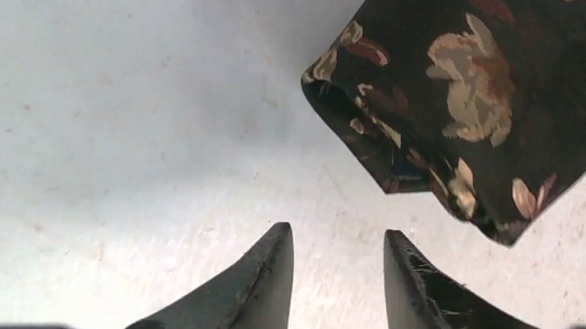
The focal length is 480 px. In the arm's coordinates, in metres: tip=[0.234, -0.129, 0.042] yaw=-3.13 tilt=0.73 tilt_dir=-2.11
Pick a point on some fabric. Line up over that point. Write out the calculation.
Fabric: pixel (478, 84)
Where the gripper would land: (293, 205)
Offset right in the image: about 0.033 m
Offset up in the image: about 0.048 m
Image right, in the arm's axes = (cos(yaw), sin(yaw)) = (cos(-3.13), sin(-3.13)) = (-1.000, -0.012)
Image up, in the arm's axes = (-sin(yaw), cos(yaw)) = (0.012, -1.000)
Move = offset right * image right + offset up * image up = 0.033 * (-1.000, -0.012) + 0.048 * (0.012, -1.000) = (-0.032, -0.048) m
Target = tip + move = (0.234, -0.129) + (-0.032, -0.048) = (0.202, -0.177) m
Distance to move = sqrt((-0.032)^2 + (-0.048)^2) = 0.058 m
Lined up already (within 0.02 m)? 0.058 >= 0.02, so no
